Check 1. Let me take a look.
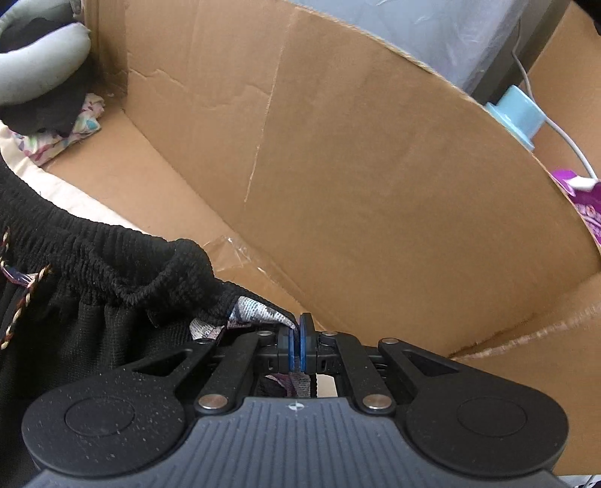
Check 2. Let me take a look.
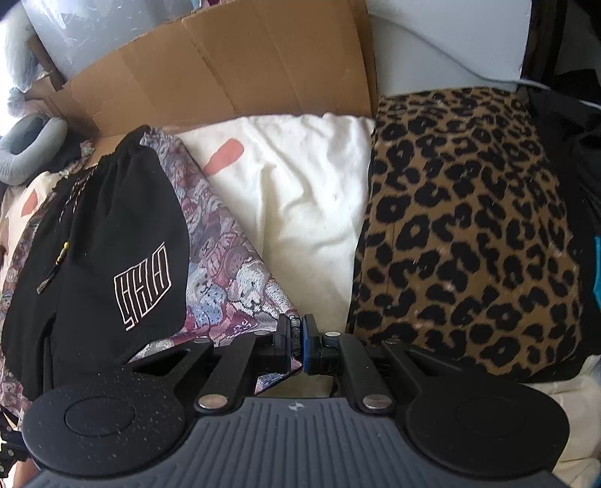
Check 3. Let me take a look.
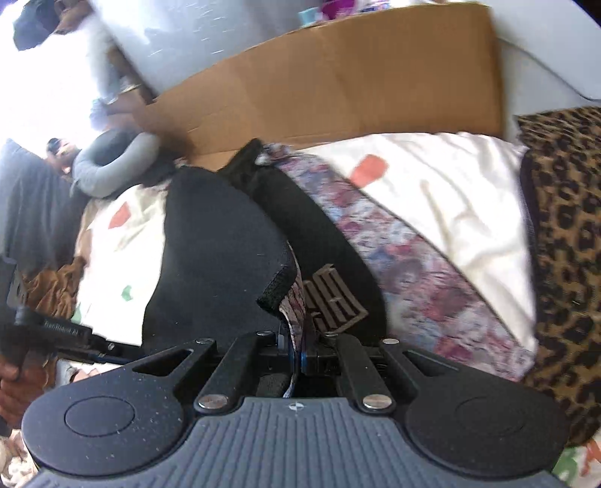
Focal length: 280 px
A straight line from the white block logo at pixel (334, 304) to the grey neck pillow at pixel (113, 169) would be 67.3 cm long.
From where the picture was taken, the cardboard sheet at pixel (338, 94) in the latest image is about 37.6 cm away.
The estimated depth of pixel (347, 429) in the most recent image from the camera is 4.7 cm.
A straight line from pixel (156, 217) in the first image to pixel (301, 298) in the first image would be 16.8 cm long.
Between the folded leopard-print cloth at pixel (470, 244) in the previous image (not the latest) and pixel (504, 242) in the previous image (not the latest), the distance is 3.0 cm.
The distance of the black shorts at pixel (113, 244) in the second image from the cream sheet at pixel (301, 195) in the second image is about 26.2 cm.
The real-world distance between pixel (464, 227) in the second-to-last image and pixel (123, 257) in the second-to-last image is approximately 36.1 cm.
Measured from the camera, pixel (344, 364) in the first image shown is 7.5 cm away.
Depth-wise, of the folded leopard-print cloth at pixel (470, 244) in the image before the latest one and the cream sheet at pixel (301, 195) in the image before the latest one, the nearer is the folded leopard-print cloth.
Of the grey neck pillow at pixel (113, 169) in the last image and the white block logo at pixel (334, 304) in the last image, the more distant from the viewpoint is the grey neck pillow.
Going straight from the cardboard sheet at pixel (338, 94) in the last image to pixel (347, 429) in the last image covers 43.6 cm.
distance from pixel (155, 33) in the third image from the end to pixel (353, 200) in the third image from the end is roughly 30.3 cm
